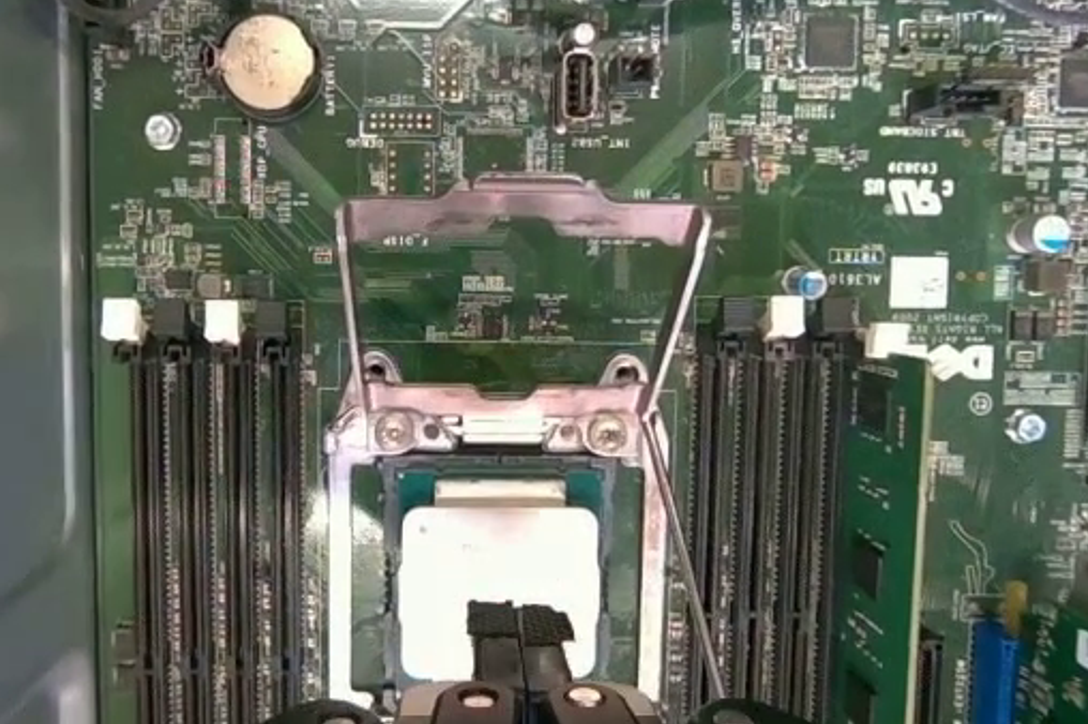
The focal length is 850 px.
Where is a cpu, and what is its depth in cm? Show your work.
Location: (482, 551)
Edges: (397, 593), (600, 593)
Apparent span = 600 - 397 = 203 px
Real span ≈ 4.5 cm
Depth = focal length × real span / apparent span = 850 × 4.5 / 203 = 18.8 cm
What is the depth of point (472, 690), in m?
0.116
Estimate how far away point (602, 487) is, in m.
0.189
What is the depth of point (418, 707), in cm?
11.5
